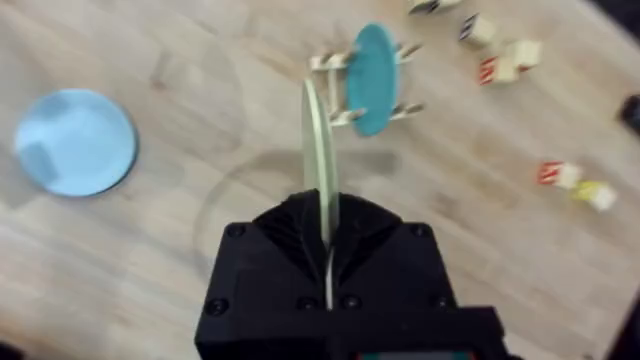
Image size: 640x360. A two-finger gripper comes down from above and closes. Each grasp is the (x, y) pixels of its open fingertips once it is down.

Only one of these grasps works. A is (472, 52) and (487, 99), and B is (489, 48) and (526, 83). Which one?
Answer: B

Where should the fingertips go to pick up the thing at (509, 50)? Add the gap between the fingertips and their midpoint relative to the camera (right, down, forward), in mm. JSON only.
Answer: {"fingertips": [[494, 45], [511, 84]], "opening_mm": 57, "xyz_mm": [239, -148, 490]}

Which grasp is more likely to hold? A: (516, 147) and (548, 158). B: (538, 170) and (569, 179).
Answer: B

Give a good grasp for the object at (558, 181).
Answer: [[550, 192], [559, 158]]

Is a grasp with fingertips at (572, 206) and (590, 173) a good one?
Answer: Yes

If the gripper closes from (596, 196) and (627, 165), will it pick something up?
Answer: No

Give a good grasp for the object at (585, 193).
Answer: [[572, 212], [603, 179]]

